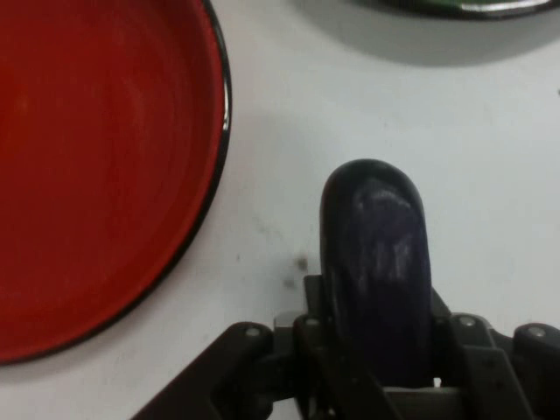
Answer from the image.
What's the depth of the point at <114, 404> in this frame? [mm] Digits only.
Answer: 269
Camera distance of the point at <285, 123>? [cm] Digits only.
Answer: 27.6
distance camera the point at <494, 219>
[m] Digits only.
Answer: 0.261
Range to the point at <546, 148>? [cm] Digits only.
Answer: 26.1
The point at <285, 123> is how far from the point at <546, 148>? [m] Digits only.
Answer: 0.129
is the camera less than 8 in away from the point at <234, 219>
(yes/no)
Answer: No.
